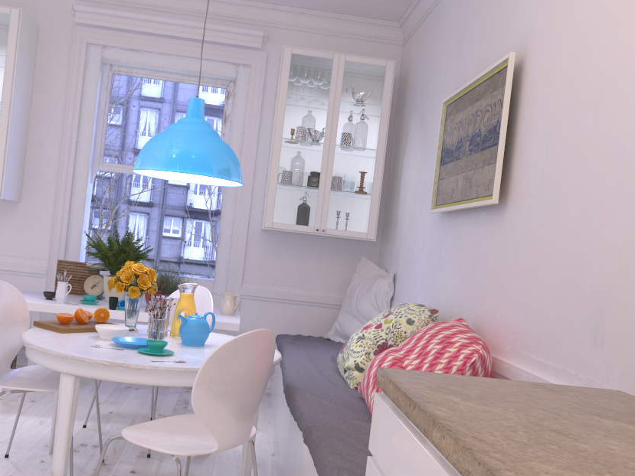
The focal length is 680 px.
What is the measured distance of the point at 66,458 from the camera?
2535mm

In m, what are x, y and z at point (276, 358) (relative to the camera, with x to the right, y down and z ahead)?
(-0.18, 0.53, 2.97)

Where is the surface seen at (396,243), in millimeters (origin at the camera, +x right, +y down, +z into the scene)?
(555, 42, 4796)

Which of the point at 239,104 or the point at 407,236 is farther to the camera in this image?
the point at 239,104

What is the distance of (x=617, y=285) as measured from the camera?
195 centimetres

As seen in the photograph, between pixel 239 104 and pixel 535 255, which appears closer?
pixel 535 255

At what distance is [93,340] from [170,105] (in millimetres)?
2816

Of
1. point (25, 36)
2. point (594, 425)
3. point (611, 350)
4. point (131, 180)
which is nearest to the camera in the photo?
point (594, 425)

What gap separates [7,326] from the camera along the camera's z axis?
9.72 feet

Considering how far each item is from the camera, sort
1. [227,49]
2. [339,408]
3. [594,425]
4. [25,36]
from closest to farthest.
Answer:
[594,425] → [339,408] → [25,36] → [227,49]

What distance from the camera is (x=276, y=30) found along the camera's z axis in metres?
5.24

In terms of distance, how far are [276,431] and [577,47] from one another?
9.04 feet

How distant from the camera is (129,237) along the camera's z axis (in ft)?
14.7

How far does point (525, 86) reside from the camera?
2807mm

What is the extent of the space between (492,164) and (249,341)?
4.46 ft

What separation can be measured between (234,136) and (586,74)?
3321 mm

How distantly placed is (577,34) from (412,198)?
215 centimetres

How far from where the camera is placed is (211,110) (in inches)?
210

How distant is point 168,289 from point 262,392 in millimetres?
2265

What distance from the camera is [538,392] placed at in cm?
163

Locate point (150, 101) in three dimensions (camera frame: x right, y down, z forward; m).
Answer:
(-1.29, -1.06, 5.28)

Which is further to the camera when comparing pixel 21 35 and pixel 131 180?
pixel 131 180

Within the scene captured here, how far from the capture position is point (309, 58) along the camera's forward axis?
16.0ft
